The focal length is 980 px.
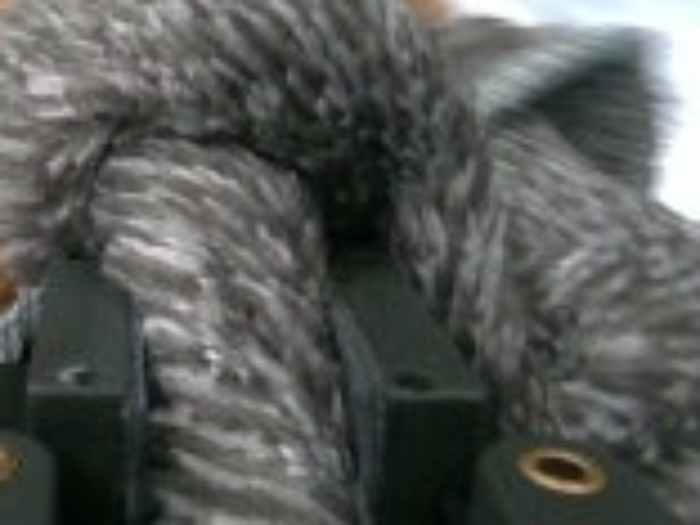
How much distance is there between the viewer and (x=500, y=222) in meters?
0.106

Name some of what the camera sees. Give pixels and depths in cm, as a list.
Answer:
- grey cloth (244, 284): 8.5 cm

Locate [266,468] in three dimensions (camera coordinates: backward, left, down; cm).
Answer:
(-7.6, 0.7, 1.6)

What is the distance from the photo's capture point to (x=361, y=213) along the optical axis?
10.4 centimetres

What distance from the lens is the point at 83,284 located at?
0.281 ft

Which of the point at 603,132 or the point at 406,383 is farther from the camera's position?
the point at 603,132

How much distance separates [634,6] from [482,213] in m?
0.265

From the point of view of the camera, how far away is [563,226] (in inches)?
4.69

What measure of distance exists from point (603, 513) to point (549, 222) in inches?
2.17

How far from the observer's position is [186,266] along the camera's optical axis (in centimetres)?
8.5

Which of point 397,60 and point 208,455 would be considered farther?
point 397,60

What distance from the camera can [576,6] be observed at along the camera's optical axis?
0.347m

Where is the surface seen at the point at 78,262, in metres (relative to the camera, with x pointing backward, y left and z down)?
(-0.089, 0.025, 0.000)

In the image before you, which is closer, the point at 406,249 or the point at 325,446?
the point at 325,446

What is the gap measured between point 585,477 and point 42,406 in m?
0.039

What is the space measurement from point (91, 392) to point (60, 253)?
25mm

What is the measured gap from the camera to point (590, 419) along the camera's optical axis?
103 millimetres

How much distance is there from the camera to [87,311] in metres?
0.081
